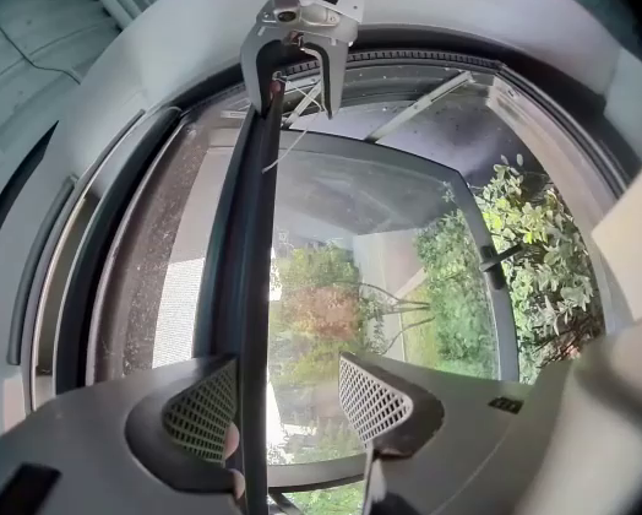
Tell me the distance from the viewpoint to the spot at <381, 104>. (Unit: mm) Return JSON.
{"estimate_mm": 377}
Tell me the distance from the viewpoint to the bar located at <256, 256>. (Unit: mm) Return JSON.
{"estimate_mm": 123}
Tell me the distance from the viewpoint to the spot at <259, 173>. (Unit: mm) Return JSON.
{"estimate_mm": 143}
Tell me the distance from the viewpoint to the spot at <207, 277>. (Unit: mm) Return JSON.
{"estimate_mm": 114}
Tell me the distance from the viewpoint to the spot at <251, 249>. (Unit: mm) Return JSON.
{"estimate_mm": 123}
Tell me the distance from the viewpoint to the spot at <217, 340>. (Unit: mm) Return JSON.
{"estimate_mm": 103}
